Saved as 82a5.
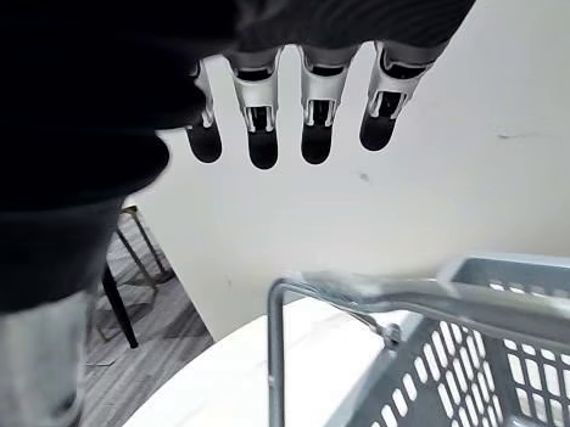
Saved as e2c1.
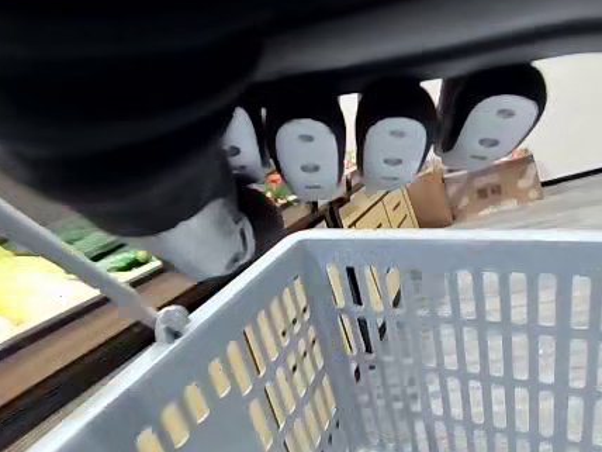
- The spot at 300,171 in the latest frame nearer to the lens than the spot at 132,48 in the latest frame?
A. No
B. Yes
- A. No
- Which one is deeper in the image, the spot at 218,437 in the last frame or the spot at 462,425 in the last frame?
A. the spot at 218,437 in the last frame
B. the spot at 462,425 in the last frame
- B. the spot at 462,425 in the last frame
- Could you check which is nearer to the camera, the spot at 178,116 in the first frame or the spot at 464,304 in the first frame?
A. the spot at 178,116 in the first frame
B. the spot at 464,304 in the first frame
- A. the spot at 178,116 in the first frame
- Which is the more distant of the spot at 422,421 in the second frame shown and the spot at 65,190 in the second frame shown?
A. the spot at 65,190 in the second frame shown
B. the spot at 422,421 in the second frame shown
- B. the spot at 422,421 in the second frame shown
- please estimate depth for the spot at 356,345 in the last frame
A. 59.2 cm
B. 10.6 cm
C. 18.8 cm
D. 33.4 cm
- D. 33.4 cm
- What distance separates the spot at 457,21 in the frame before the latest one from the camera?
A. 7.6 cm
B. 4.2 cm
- A. 7.6 cm
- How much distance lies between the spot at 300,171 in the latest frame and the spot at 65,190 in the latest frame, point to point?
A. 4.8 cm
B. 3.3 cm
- A. 4.8 cm
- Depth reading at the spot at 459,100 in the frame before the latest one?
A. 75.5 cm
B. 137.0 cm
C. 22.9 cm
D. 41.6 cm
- D. 41.6 cm
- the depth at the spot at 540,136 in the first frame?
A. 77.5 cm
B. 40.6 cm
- B. 40.6 cm
